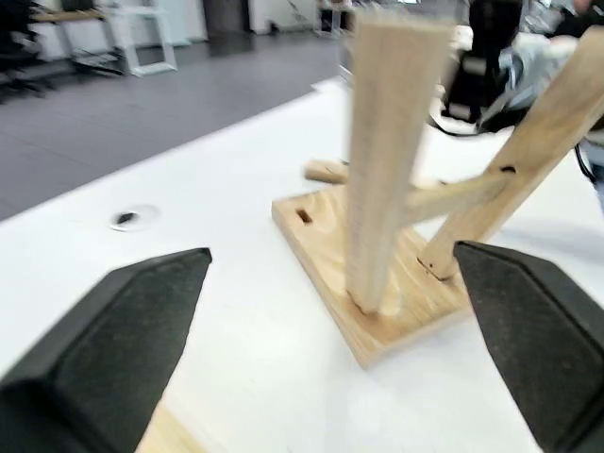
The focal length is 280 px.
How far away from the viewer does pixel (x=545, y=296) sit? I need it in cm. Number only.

6.1

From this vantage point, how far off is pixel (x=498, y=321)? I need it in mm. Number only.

76

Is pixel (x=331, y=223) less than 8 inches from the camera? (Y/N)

N.

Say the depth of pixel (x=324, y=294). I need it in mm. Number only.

309

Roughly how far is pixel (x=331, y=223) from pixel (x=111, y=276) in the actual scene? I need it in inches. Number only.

12.7

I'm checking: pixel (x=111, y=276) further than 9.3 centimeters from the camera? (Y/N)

N.

